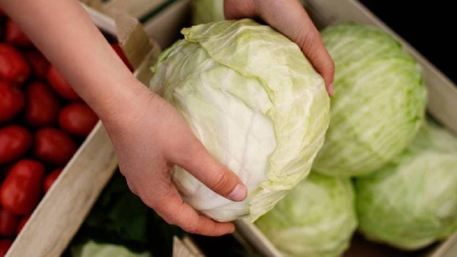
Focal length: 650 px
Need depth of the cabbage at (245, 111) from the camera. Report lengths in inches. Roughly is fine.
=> 22 inches
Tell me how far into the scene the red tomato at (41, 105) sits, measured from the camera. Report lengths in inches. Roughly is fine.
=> 30 inches
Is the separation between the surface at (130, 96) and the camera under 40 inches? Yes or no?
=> yes
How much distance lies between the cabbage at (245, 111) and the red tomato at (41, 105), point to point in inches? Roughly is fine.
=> 13 inches
